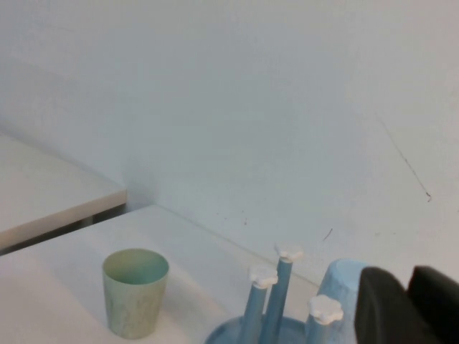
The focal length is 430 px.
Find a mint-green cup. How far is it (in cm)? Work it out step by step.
Pixel: (134, 271)
Edge pixels: (105, 293), (163, 293)
Span in the image = 163 - 105 = 58 px
Actual span ≈ 6.7 cm
Depth = focal length * actual span / span in the image = 430 * 6.7 / 58 = 49.7 cm
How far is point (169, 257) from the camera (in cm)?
71.2
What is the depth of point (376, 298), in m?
0.097
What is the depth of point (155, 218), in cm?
83.8
